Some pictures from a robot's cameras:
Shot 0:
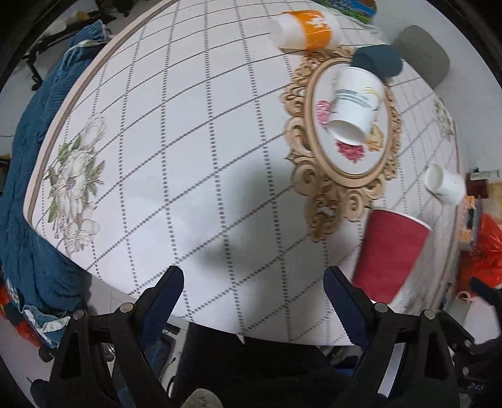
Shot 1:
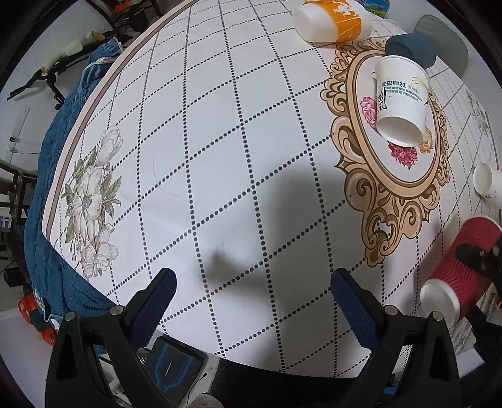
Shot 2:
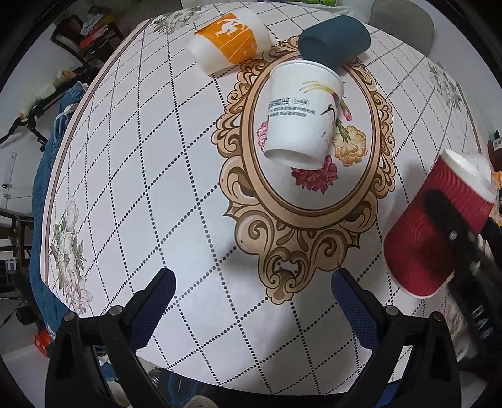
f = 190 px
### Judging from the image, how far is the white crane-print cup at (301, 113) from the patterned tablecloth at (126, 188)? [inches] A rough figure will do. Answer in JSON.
{"estimate_in": 8}

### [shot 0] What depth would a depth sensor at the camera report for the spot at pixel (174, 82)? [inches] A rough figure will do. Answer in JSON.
{"estimate_in": 8}

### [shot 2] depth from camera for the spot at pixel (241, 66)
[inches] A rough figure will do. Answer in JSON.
{"estimate_in": 8}

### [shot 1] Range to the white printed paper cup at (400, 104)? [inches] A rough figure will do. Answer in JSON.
{"estimate_in": 5}

